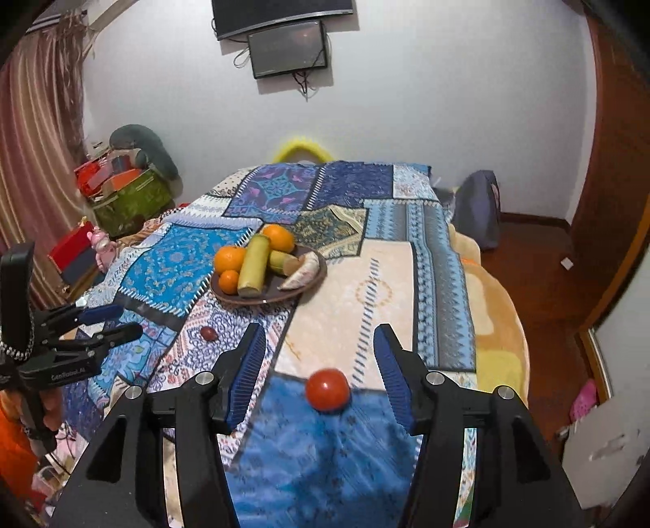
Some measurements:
* **pixel of the brown plate:** (x=313, y=280)
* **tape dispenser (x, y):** Can't see any tape dispenser
* **pixel of the red tomato:** (x=327, y=390)
* **grey bag pixel:** (x=477, y=211)
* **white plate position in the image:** Can't see any white plate
